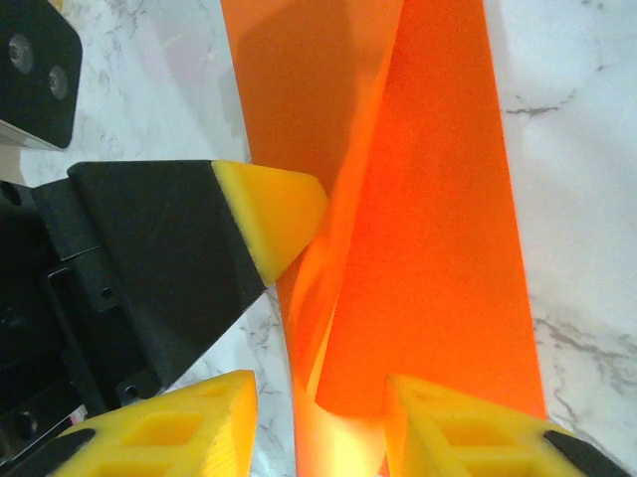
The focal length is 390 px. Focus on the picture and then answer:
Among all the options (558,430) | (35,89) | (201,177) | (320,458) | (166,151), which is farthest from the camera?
(166,151)

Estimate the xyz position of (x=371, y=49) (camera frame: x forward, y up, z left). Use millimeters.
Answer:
(113, 56, -16)

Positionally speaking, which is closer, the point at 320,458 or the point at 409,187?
the point at 409,187

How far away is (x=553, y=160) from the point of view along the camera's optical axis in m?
0.085

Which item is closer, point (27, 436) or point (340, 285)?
point (27, 436)

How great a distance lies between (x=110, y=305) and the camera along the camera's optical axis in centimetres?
9.8

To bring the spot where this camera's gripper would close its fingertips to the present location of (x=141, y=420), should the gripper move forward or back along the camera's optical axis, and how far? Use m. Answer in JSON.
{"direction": "back", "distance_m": 0.025}

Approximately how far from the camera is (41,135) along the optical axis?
0.124 m

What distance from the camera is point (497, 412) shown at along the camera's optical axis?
7.0 centimetres

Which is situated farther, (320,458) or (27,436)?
(320,458)

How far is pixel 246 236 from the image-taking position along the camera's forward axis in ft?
0.323

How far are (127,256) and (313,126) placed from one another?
7.5 cm

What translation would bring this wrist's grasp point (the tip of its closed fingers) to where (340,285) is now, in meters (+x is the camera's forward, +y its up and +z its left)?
(0.040, 0.021, -0.007)

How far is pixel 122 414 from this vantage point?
0.069 meters

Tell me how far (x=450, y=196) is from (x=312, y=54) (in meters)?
0.069

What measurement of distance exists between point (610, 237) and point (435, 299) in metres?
0.044

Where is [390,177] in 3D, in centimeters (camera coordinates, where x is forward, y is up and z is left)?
(11.5, 1.9, -2.1)

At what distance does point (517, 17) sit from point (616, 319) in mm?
69

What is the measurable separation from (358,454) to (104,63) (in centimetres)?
29.5

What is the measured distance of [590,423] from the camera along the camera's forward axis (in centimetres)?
8.7

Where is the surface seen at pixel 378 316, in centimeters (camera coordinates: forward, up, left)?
(12.5, -2.4, -1.9)

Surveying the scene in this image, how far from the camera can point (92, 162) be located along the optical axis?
0.091 metres

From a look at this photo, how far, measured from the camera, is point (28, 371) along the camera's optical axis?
8.9cm

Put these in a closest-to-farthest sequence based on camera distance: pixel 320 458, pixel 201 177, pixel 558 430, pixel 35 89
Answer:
pixel 558 430 < pixel 201 177 < pixel 35 89 < pixel 320 458

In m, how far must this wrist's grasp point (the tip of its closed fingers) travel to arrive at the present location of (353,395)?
0.048

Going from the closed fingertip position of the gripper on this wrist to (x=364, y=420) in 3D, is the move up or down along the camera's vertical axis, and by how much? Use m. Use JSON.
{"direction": "down", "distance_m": 0.026}

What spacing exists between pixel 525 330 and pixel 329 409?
3.13 inches
